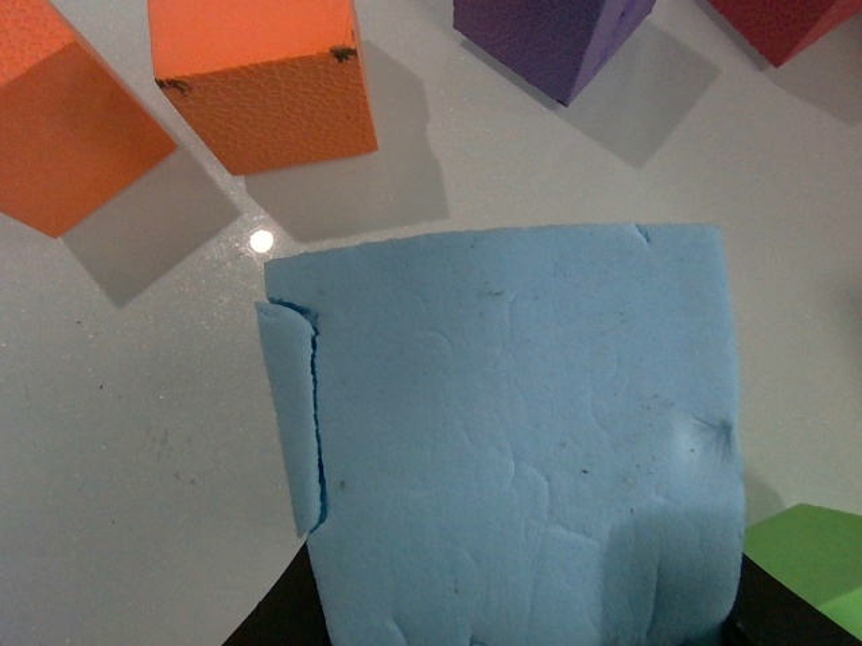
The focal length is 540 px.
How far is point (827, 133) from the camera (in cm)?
22.0
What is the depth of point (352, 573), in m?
0.06
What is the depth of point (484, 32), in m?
0.22
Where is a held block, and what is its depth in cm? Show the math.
Pixel: (519, 446)
Endpoints: (283, 454), (737, 429)
Size in the image = √((737 − 283)² + (454 − 429)²) = 455 px
Physical size ≈ 5.5 cm
Depth = focal length × physical size ÷ size in the image = 540 × 5.5 ÷ 455 = 6.5 cm
